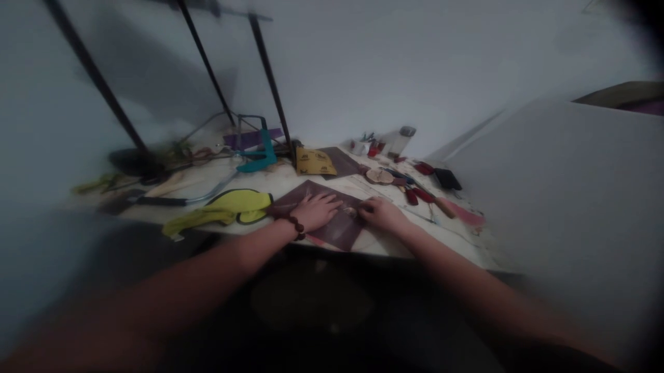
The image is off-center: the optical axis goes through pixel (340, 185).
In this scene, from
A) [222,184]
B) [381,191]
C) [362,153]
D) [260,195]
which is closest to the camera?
[260,195]

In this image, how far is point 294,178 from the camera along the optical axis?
58.6 centimetres

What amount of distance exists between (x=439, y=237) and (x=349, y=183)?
1.204ft

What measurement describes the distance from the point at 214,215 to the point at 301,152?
0.392 m

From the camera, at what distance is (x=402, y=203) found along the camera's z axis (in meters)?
0.580

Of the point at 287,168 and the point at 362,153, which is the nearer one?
the point at 287,168

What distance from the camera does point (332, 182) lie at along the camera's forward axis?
60.5 cm

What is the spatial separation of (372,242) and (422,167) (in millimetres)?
571

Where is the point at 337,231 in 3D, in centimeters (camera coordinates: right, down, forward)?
(-0.9, 16.7, 44.3)

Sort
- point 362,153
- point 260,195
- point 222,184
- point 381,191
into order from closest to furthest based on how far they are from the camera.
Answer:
point 260,195 → point 222,184 → point 381,191 → point 362,153

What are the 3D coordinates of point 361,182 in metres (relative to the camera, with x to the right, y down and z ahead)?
(0.080, -0.013, 0.634)

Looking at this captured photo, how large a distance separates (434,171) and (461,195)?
0.179 meters

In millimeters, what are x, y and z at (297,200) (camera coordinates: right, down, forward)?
(-133, 63, 496)

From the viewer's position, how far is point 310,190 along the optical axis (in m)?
0.552

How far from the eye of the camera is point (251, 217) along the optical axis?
431mm

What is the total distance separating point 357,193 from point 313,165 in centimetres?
21.6

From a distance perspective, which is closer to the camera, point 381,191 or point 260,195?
point 260,195

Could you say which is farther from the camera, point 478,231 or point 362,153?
point 362,153

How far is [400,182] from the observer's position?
0.661 metres

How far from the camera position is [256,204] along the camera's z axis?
0.440m

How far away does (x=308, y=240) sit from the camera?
410 mm

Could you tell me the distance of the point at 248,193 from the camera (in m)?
0.446

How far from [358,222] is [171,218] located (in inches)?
18.31
